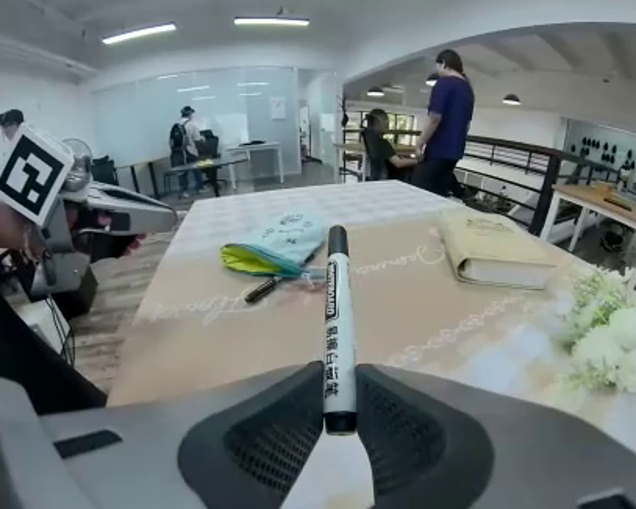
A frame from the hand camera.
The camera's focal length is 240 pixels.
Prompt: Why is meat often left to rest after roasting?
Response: So it keeps its juices

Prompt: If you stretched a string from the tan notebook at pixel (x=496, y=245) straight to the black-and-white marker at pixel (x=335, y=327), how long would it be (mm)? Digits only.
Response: 343

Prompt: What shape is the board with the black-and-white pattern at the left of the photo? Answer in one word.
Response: Square

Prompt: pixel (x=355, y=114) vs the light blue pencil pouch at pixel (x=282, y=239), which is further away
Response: pixel (x=355, y=114)

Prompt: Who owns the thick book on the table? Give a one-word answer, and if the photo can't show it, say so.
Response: Unknown

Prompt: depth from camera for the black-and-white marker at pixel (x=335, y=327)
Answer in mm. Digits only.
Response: 125

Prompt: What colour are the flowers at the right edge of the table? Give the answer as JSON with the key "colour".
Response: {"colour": "white"}

